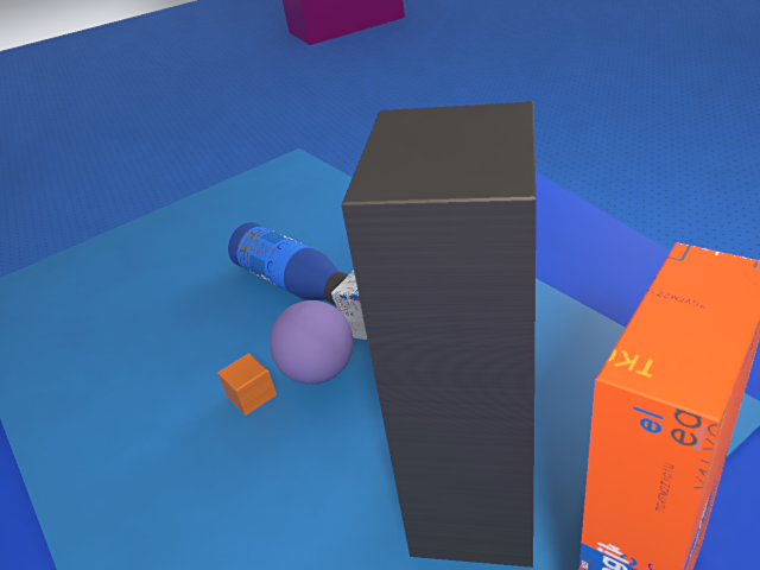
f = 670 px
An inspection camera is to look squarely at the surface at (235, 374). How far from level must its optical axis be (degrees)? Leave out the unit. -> 90
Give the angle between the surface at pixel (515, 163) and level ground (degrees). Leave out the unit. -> 0
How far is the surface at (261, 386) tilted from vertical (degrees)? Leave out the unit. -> 0
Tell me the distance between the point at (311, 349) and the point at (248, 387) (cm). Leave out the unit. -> 6.0
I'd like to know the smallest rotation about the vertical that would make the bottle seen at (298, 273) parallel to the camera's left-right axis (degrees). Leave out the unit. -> 42
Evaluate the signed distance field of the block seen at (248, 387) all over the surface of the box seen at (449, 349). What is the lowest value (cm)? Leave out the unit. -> 13.3
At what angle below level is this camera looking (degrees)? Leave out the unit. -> 37
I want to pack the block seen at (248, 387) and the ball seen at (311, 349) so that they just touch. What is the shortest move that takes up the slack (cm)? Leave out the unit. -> 0.7
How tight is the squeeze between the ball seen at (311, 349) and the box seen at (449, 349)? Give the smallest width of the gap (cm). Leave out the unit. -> 8.6
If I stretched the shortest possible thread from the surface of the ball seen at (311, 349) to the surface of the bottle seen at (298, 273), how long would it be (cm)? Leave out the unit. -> 3.1
